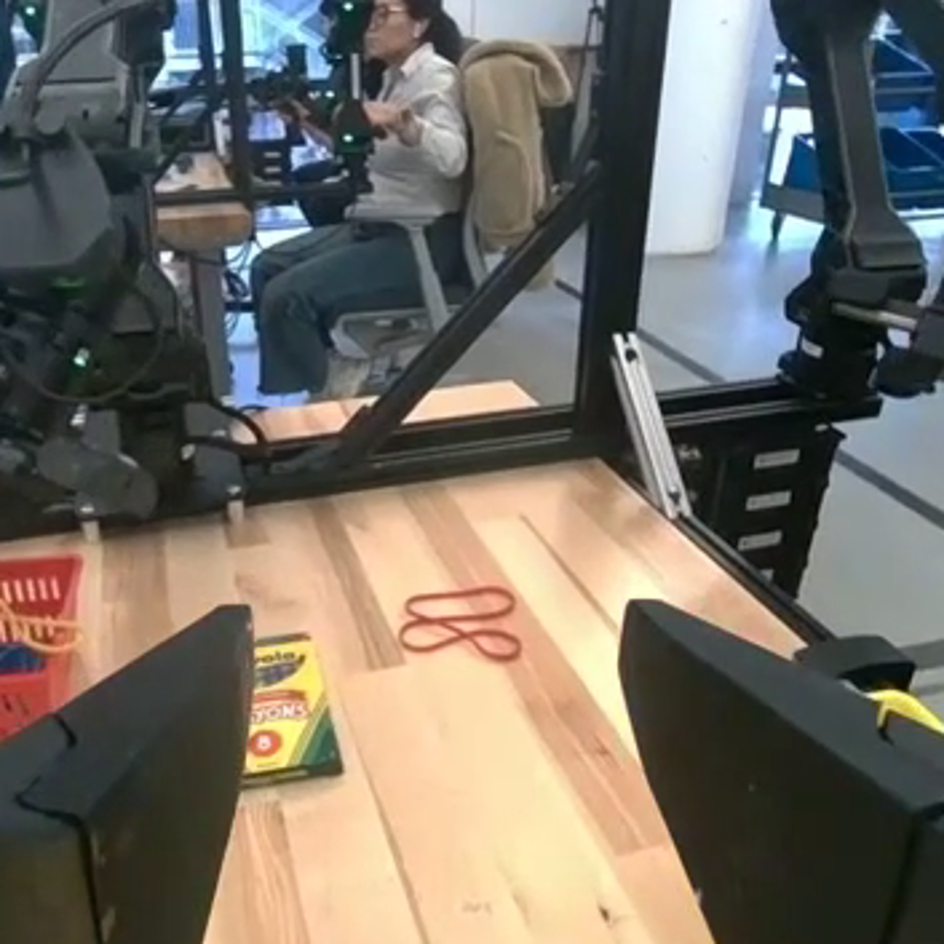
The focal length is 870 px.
Estimate the sideways and vertical offset of the box at (x=295, y=744) from the gripper's line of sight.
[A] left by 0.05 m and up by 0.21 m
[B] right by 0.05 m and up by 0.21 m
[C] left by 0.05 m and down by 0.21 m
[D] right by 0.05 m and down by 0.21 m
C
Determine if the end effector, advanced 0.1 m along its pointing direction, would still be short of the box at (x=295, y=744).
[A] No
[B] Yes
B
